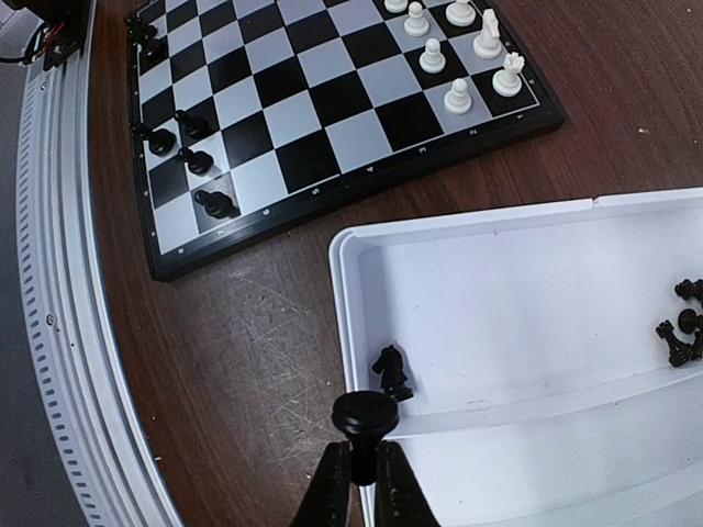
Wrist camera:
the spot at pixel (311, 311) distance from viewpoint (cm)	21.7
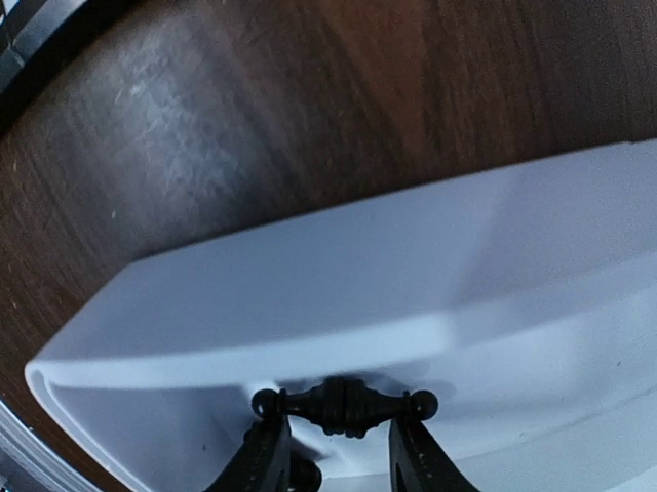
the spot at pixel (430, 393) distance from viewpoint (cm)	8.8
